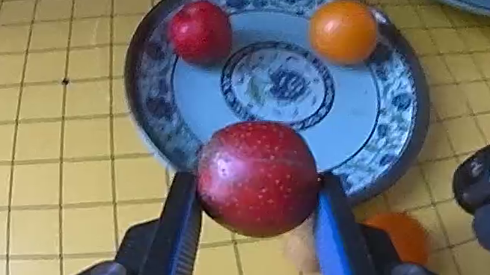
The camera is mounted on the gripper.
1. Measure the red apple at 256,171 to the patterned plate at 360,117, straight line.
124 mm
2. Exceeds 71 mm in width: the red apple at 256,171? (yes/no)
no
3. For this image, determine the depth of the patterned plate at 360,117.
218 mm
